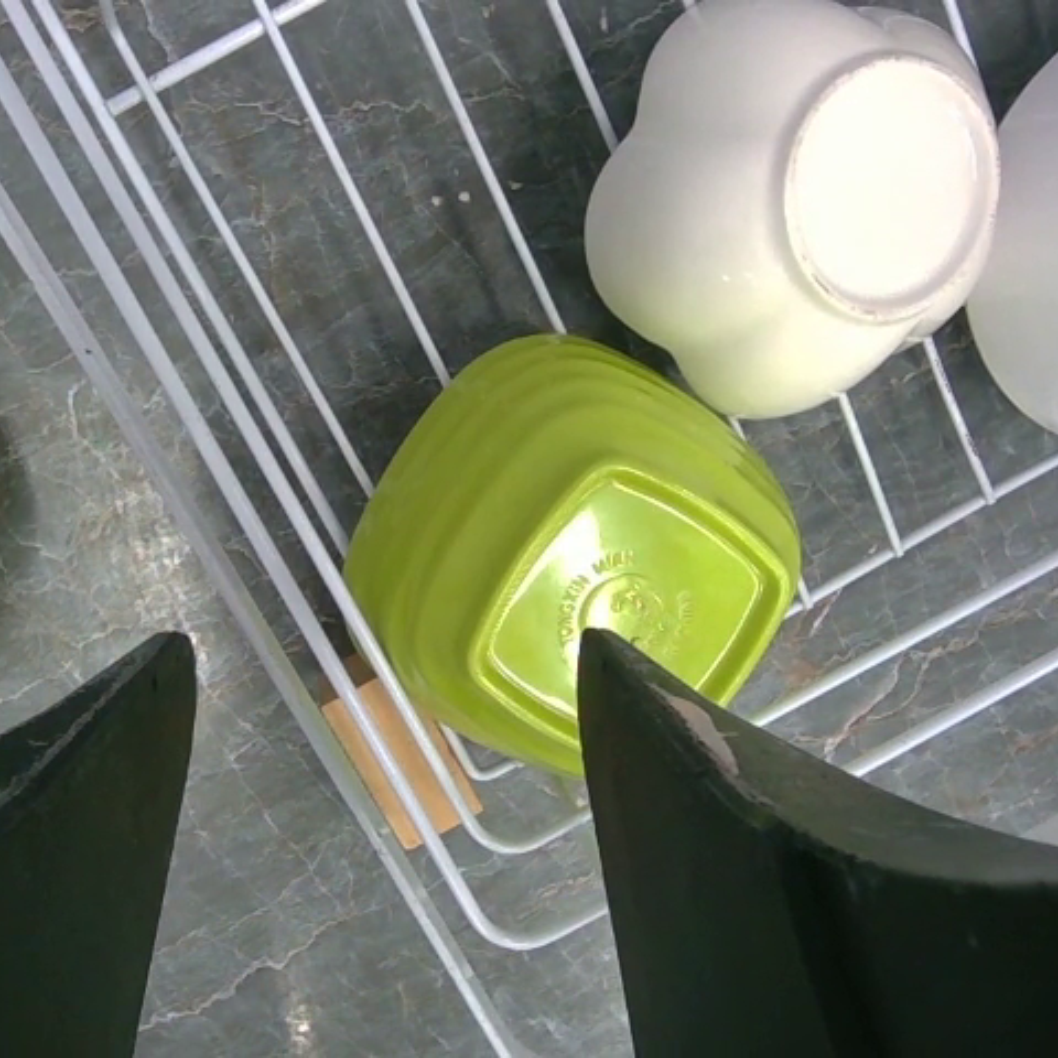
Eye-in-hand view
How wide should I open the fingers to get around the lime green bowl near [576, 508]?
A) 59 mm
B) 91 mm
B

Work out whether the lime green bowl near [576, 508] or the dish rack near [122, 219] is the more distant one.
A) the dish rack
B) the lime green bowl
A

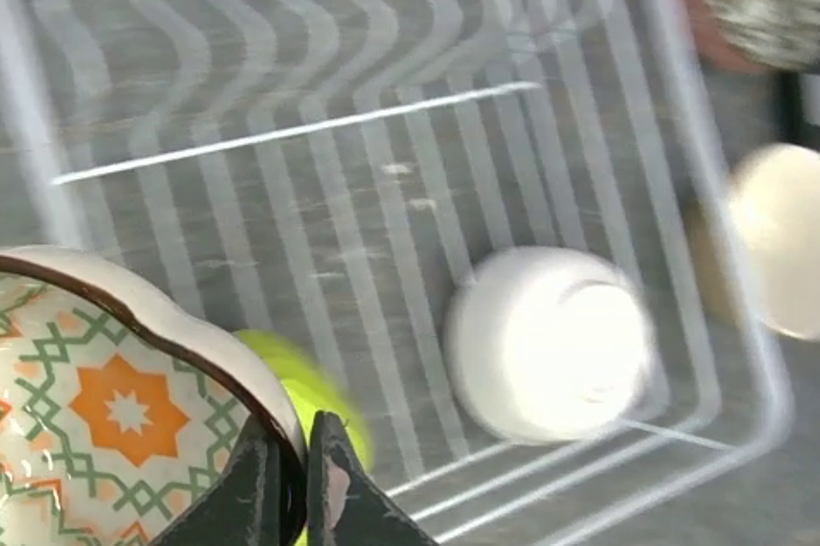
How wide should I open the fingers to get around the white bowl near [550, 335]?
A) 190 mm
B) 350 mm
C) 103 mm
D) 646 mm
C

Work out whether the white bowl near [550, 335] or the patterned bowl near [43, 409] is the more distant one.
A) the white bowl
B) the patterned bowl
A

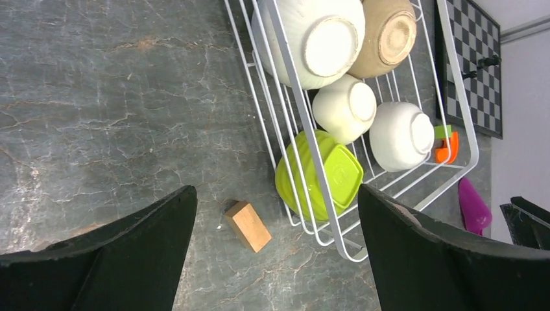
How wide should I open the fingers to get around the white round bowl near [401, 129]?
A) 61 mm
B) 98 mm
B

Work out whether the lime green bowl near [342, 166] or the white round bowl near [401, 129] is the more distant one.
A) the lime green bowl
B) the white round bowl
B

